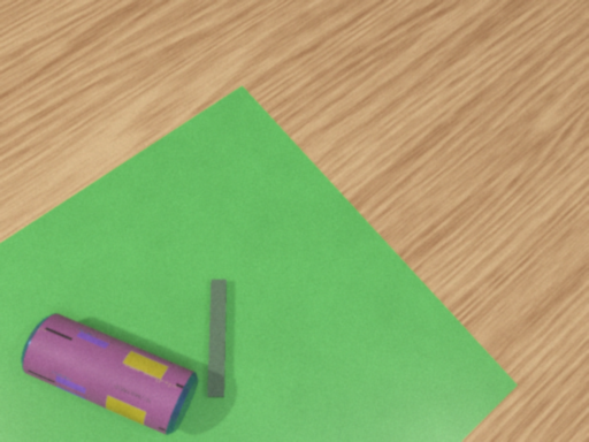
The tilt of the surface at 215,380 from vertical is 90°.
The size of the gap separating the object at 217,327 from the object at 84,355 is 0.4 in.
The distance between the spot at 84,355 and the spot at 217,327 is 4.5 in.
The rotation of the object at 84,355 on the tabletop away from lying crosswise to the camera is 22°.
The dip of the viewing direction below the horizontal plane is 68°.
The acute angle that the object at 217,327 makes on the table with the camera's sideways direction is 89°.
